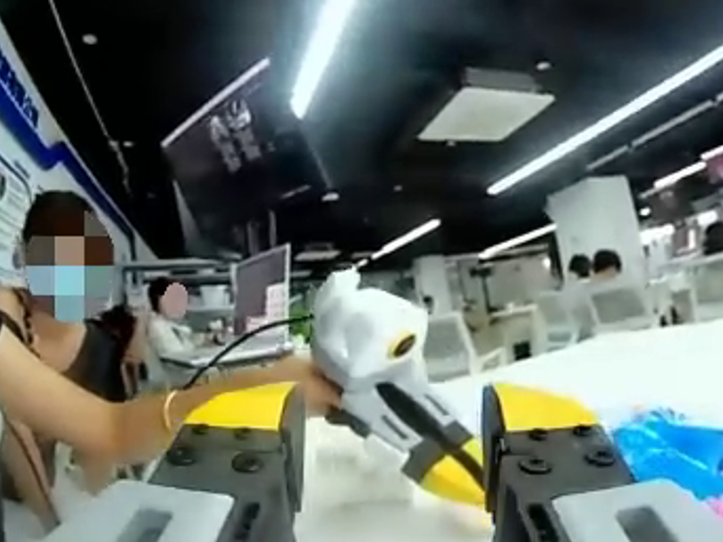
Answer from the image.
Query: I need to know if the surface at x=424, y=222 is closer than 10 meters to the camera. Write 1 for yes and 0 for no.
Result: 1
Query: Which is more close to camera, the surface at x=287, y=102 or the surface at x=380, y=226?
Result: surface at x=287, y=102
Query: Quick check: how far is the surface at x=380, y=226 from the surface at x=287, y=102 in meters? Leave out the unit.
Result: 4.92
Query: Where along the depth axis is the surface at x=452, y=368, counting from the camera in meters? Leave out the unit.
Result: 2.72
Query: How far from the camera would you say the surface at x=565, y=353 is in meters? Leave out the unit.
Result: 1.12
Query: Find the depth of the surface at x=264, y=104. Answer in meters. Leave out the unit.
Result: 1.05
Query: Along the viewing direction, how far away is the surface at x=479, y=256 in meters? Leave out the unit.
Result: 5.56
